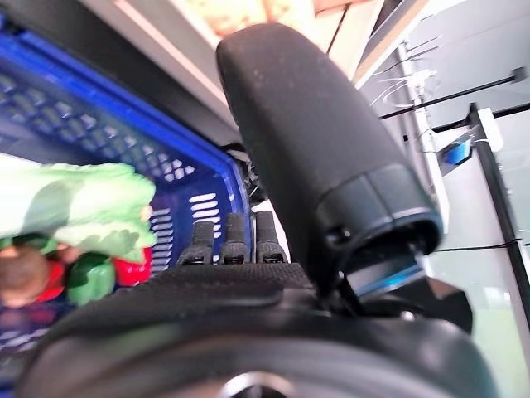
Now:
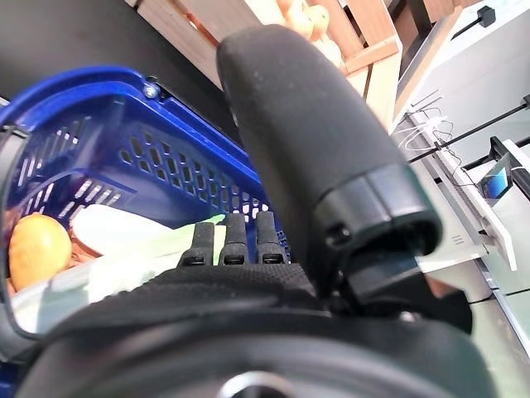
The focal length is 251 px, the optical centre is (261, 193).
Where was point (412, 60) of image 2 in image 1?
[392, 10]
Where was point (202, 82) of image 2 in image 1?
[82, 9]
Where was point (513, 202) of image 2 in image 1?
[468, 171]
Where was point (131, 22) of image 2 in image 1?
out of view
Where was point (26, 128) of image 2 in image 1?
out of view
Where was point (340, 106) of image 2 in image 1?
on the gripper
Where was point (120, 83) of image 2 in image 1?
out of view
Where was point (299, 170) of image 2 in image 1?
on the gripper
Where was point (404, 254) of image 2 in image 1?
on the gripper
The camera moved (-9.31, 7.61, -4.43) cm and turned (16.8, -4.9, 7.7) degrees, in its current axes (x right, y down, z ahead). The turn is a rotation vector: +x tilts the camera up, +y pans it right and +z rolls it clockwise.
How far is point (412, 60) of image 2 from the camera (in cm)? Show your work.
Match in image 1: (392, 10)
Lens distortion: small
Without the rotation = (392, 10) rotated by (-16.8, 4.9, -7.7) degrees = (379, 86)
Disparity in x = 379 − 412 = -33 px
Pixels from centre = 379 − 261 = 118 px
Depth = (focal length × move right − pixels from centre × move ahead) / disparity = (251 × (-9.31) − 118 × (-4.43)) / (-33) = (-2336.81 − (-522.74)) / (-33) = -1814.07 / (-33) = 55.0 cm
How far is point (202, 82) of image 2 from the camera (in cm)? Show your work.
Match in image 1: (82, 9)
Lens distortion: small
Without the rotation = (82, 9) rotated by (-16.8, 4.9, -7.7) degrees = (119, 129)
Disparity in x = 119 − 202 = -83 px
Pixels from centre = 119 − 261 = -142 px
Depth = (focal length × move right − pixels from centre × move ahead) / disparity = (251 × (-9.31) − (-142) × (-4.43)) / (-83) = (-2336.81 − 629.06) / (-83) = -2965.87 / (-83) = 35.7 cm
